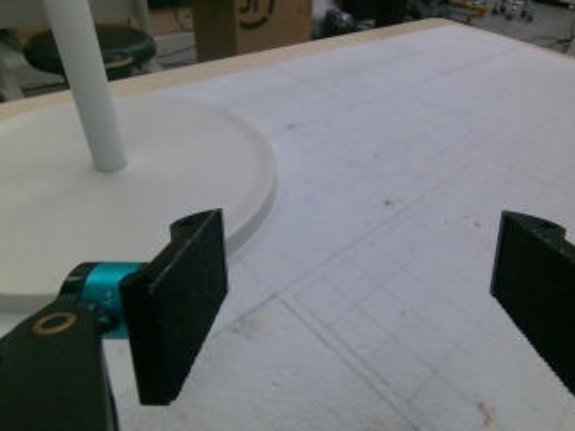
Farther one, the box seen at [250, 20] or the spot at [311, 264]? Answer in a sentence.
Between the spot at [311, 264] and the box seen at [250, 20], the one that lies farther from the camera is the box seen at [250, 20].
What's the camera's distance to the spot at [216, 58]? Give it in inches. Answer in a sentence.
The spot at [216, 58] has a depth from the camera of 75 inches.
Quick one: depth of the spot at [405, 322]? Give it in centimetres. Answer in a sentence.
The spot at [405, 322] sits 19 centimetres from the camera.
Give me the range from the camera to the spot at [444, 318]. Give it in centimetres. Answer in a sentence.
From where the picture was taken, the spot at [444, 318] is about 19 centimetres away.
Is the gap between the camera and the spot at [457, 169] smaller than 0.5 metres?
yes
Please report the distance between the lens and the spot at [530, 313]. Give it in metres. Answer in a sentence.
The distance from the camera to the spot at [530, 313] is 0.09 metres.
